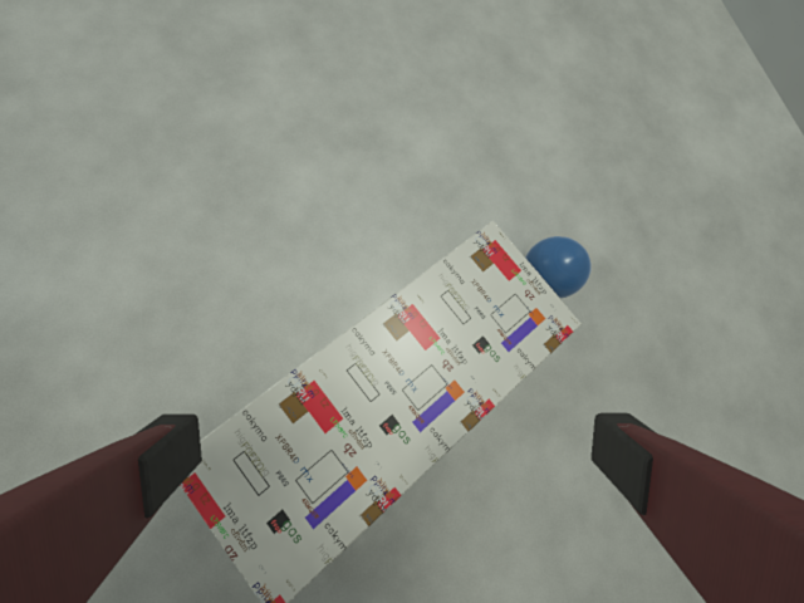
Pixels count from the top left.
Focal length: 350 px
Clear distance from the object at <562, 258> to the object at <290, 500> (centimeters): 1.3cm
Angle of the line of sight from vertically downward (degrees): 16°
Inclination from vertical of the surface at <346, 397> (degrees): 90°
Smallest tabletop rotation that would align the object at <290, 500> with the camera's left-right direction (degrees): 39°
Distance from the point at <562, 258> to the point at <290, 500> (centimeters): 20.1cm
